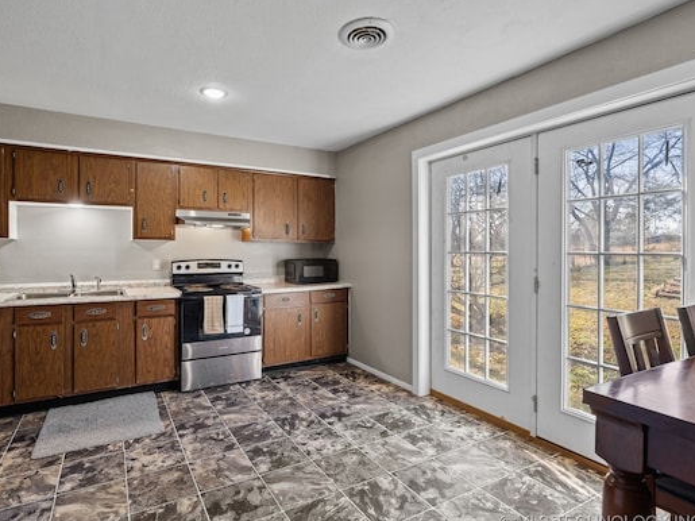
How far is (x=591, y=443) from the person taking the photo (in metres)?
2.46

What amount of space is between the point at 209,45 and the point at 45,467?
2.65 metres

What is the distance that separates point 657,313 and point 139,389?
366 cm

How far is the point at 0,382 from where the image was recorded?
2.79 metres

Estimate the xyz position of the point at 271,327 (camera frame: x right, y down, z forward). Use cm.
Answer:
(-79, 69, 402)

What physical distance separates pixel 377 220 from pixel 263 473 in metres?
2.55

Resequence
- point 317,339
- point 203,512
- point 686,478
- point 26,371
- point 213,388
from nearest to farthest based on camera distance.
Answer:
point 686,478
point 203,512
point 26,371
point 213,388
point 317,339

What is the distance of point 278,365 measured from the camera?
4.10 m

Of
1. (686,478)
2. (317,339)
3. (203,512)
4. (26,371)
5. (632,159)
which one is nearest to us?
(686,478)

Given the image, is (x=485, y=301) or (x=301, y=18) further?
(x=485, y=301)

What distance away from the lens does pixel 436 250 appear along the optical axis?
3481mm

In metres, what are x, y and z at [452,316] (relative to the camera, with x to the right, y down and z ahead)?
(0.86, 0.46, 3.37)

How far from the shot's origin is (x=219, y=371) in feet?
12.0

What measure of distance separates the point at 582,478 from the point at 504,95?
7.84 ft

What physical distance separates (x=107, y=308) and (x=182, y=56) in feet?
7.04

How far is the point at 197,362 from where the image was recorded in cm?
355

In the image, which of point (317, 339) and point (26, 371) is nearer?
point (26, 371)

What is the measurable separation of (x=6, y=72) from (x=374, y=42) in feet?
7.94

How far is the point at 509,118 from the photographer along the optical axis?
273 centimetres

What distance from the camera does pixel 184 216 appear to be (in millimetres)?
3707

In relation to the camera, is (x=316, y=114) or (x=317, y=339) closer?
(x=316, y=114)

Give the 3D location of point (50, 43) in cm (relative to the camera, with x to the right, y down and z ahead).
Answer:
(-169, -124, 206)

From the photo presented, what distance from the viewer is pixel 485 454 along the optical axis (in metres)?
2.56
